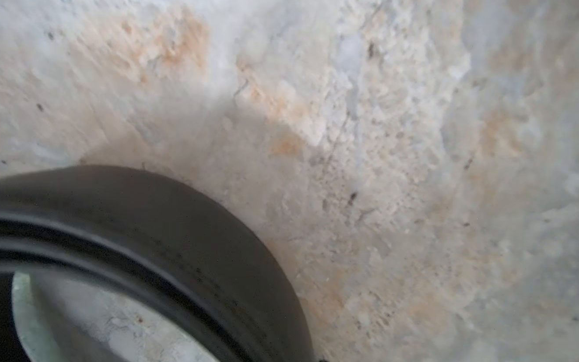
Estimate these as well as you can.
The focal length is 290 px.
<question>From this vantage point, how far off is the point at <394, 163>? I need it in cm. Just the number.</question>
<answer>8.1</answer>
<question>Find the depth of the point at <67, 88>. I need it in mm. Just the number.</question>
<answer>88</answer>
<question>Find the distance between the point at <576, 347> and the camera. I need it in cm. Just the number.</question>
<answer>8.7</answer>
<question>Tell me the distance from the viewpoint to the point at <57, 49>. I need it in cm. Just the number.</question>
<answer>8.5</answer>
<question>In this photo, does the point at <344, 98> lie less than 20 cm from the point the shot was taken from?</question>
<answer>Yes.</answer>
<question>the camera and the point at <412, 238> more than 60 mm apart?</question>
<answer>Yes.</answer>
